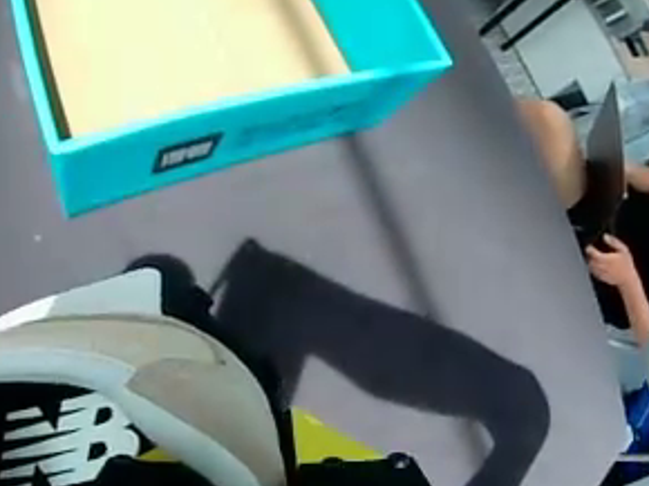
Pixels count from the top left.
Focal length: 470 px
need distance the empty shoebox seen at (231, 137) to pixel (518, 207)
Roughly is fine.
roughly 45 centimeters
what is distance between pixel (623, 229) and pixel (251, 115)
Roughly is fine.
roughly 125 centimeters
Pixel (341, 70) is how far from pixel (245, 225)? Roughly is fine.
roughly 24 centimeters
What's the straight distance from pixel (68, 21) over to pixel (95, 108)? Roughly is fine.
roughly 12 centimeters
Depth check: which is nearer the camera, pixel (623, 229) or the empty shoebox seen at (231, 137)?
the empty shoebox seen at (231, 137)
